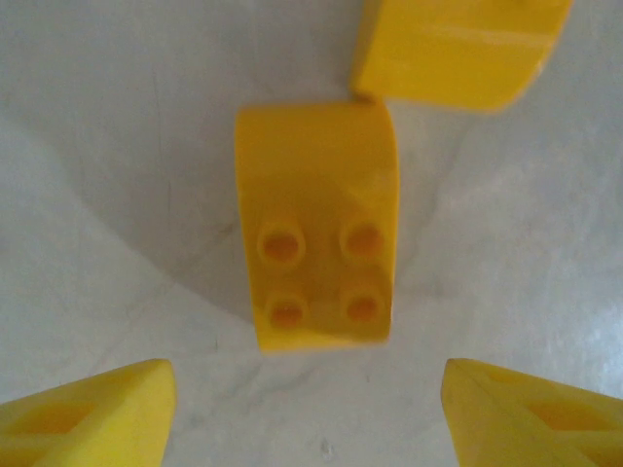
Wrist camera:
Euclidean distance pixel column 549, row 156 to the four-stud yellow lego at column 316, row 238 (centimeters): 6
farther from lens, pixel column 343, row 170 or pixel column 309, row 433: pixel column 309, row 433
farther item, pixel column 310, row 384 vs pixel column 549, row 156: pixel column 310, row 384
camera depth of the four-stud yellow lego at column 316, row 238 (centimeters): 8
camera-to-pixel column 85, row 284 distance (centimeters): 10
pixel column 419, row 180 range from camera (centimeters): 9
